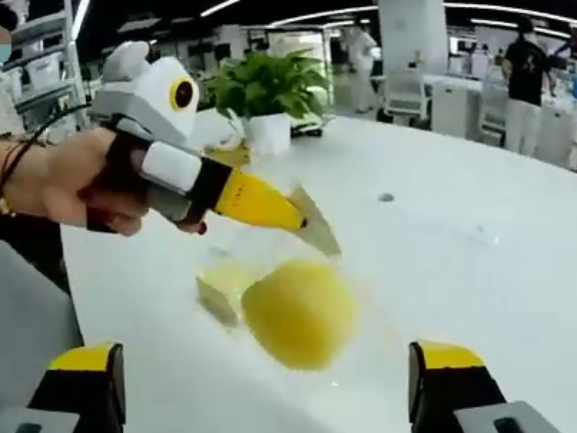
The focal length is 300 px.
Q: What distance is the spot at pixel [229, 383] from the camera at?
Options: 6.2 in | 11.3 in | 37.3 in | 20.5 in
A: 11.3 in
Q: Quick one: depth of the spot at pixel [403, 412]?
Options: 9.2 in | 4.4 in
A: 9.2 in
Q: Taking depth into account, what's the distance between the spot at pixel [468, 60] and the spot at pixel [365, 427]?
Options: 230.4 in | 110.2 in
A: 230.4 in
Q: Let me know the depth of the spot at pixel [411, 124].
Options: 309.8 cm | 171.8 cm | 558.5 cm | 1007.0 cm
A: 309.8 cm
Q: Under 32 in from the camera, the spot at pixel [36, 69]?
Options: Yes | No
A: No
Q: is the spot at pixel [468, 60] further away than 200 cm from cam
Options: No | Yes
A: Yes
